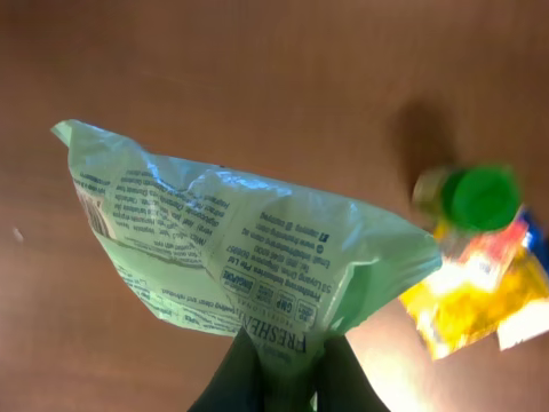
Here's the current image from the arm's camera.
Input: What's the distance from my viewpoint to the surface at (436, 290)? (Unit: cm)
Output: 40.1 cm
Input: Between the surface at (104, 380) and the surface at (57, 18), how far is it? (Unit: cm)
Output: 36.9 cm
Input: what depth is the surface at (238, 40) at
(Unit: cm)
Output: 38.1 cm
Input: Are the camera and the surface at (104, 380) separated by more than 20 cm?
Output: yes
